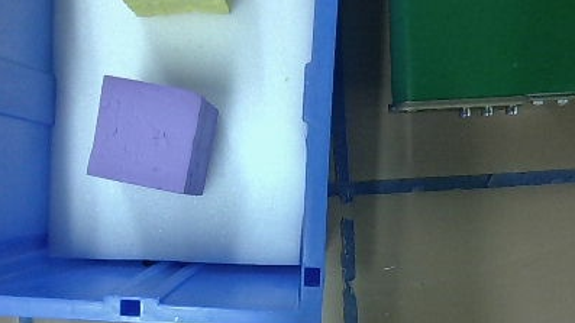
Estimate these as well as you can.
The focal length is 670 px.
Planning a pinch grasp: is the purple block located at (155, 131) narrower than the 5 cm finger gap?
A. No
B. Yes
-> A.
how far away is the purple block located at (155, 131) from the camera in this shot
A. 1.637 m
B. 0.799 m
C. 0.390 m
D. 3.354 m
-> C.
